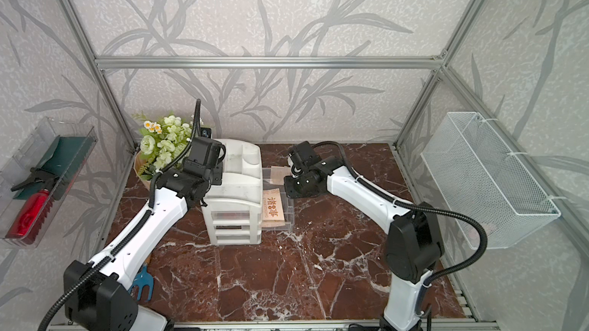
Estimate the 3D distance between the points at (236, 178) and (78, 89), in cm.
59.9
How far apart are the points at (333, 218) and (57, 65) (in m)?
0.99
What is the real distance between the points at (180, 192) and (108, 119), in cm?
73.8
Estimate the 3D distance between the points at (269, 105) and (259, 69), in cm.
16.6
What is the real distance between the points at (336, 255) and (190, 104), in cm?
78.1
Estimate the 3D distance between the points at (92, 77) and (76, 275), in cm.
79.5
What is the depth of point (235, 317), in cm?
79.2
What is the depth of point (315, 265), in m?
0.89
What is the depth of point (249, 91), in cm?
108.2
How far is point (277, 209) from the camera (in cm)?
93.2
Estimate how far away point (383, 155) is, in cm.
120.0
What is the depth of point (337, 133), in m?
1.25
